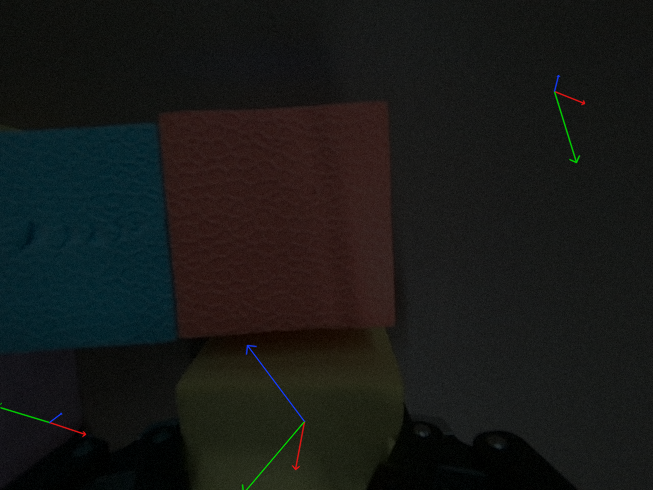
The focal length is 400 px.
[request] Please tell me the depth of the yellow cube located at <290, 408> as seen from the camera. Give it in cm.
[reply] approx. 10.8 cm
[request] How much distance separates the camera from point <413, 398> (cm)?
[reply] approx. 17.6 cm
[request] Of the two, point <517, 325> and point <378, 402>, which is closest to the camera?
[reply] point <378, 402>
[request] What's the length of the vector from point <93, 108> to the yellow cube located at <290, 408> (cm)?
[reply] approx. 14.3 cm
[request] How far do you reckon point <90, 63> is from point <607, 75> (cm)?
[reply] approx. 21.4 cm
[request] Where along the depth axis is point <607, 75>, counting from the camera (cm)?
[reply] approx. 16.3 cm
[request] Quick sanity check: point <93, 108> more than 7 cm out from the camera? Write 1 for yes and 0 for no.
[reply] 1
